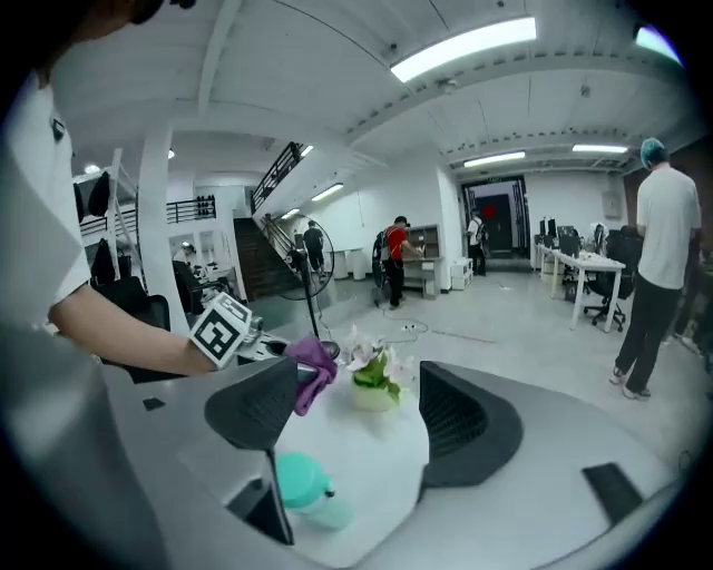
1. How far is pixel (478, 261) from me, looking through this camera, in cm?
370.1
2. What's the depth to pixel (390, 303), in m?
2.823
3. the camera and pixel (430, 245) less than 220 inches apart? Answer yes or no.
Yes
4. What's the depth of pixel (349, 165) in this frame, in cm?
333.7
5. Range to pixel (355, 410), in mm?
379
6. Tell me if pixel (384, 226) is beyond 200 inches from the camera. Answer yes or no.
No
